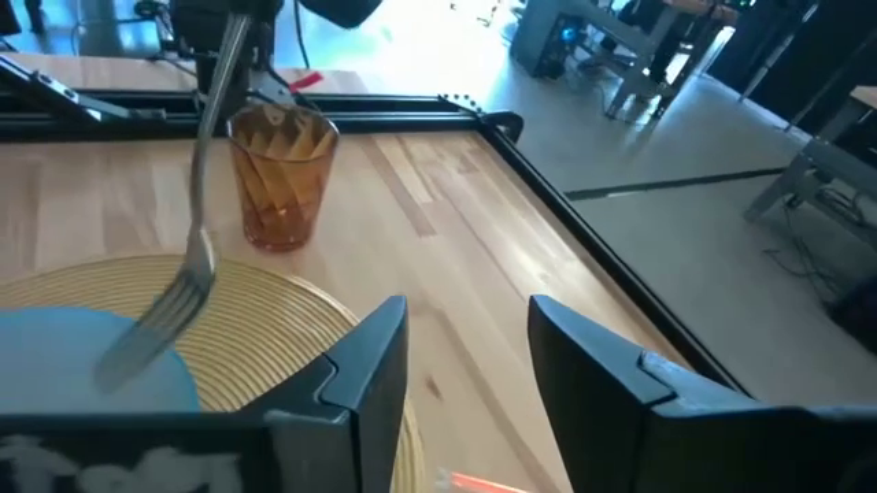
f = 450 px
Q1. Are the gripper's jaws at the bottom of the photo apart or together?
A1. Apart, so it is open

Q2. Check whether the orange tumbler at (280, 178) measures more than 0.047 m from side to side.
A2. Yes.

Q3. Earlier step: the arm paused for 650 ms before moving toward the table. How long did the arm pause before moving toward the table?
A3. The arm paused for 650 ms.

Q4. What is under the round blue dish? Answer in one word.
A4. Placemat

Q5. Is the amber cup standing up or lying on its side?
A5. Standing upright

